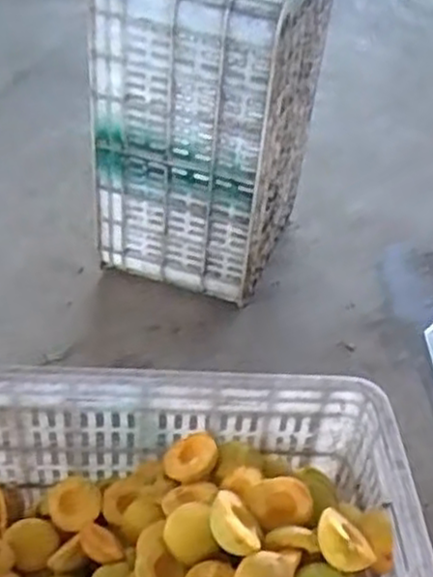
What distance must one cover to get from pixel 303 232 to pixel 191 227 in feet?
1.09

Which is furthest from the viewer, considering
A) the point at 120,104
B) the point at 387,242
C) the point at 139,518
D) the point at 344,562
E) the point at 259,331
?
the point at 387,242

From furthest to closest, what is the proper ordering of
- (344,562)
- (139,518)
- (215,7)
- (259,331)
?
(259,331) → (215,7) → (139,518) → (344,562)

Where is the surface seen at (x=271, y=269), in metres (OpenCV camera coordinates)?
(0.101, -0.035, 1.392)

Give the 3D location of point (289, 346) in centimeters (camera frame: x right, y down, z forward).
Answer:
(12.6, 10.0, 128.4)

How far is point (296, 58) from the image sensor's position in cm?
111.9

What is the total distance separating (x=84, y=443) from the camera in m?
0.86

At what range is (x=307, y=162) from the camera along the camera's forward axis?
1630mm

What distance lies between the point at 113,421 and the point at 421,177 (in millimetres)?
1008

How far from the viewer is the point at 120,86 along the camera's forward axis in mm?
1093

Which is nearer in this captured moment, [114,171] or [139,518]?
[139,518]

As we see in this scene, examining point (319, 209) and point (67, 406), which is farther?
point (319, 209)

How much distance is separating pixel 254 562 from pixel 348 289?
0.79 metres

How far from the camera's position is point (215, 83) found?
42.54 inches

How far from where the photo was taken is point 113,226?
1256mm

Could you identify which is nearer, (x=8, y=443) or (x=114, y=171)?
(x=8, y=443)

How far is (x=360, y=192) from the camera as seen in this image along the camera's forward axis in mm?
1572

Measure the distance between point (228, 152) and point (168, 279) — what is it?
27.5 cm

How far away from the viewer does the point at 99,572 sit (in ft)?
2.48

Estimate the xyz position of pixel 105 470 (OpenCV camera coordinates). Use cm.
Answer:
(-13.2, 21.7, 88.4)

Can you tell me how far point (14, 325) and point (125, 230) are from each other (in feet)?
0.85

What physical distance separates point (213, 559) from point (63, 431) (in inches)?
9.32

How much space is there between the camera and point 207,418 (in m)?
0.84
